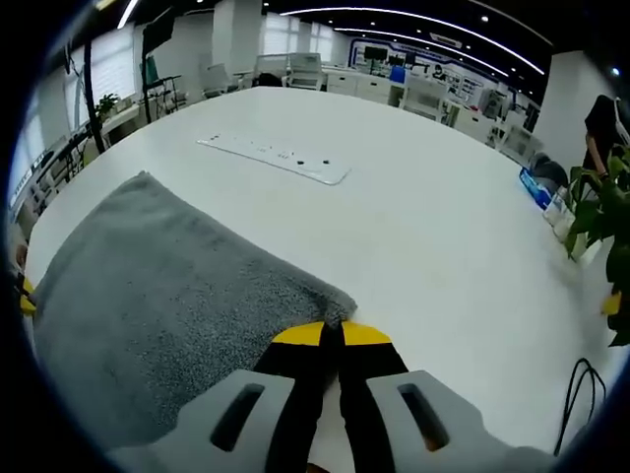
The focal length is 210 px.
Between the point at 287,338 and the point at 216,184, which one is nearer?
the point at 287,338

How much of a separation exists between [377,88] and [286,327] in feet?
8.249

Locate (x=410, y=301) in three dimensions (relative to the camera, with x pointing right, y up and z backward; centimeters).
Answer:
(6.6, -5.5, -14.4)

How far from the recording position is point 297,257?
16.5 cm

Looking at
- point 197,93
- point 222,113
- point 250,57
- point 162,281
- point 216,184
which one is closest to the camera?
point 162,281

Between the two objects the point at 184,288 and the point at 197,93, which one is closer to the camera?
the point at 184,288

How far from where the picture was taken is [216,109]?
19.55 inches

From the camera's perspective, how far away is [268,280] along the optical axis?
138mm

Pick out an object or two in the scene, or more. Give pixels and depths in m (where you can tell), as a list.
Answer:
- towel (157,295): 0.115 m
- plant (600,211)
- flat white strip (272,158): 0.273 m

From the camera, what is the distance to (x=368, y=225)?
0.197m

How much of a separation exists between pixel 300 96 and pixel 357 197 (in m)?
0.603

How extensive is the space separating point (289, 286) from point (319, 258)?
1.55 inches

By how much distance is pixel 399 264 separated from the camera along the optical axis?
0.548ft

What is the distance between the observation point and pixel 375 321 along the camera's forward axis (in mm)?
132

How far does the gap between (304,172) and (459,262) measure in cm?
20.3

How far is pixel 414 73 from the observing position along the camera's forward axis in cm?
194.8

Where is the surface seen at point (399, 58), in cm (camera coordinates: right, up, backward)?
(188.5, 436.6, -372.3)

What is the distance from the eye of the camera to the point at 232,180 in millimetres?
231
